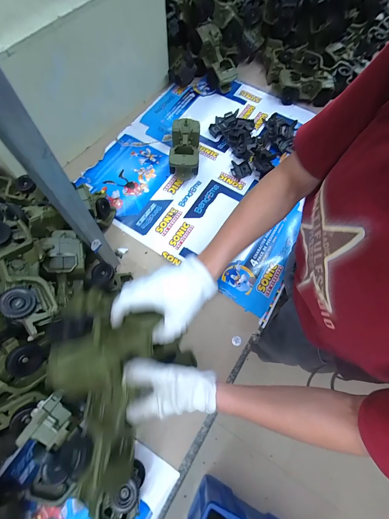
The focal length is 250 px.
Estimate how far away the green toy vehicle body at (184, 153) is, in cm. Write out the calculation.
Opposite edges: (185, 118), (183, 180)
True span ≈ 17.3 cm
Apparent span = √((185 − 183)² + (180 − 118)²) = 62 px
Depth = focal length × true span ÷ apparent span = 250 × 17.3 ÷ 62 = 69.8 cm
